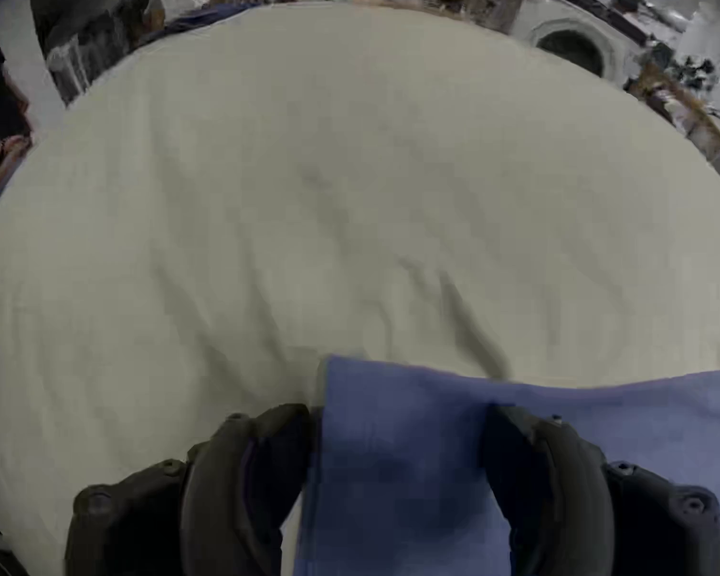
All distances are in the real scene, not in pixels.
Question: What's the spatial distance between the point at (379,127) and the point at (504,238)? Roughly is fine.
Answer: about 10 centimeters

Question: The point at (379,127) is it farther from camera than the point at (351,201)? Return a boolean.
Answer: true

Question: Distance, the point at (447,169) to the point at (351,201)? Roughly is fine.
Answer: about 6 centimeters

